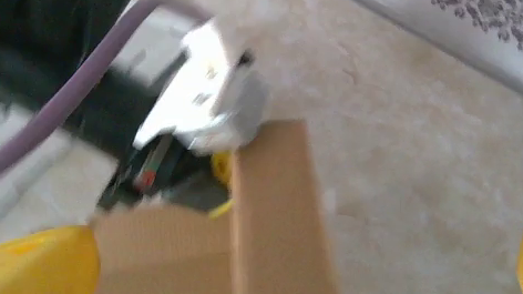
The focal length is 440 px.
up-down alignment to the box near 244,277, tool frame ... Down by 9.4 cm.
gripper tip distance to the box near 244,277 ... 12.2 cm.
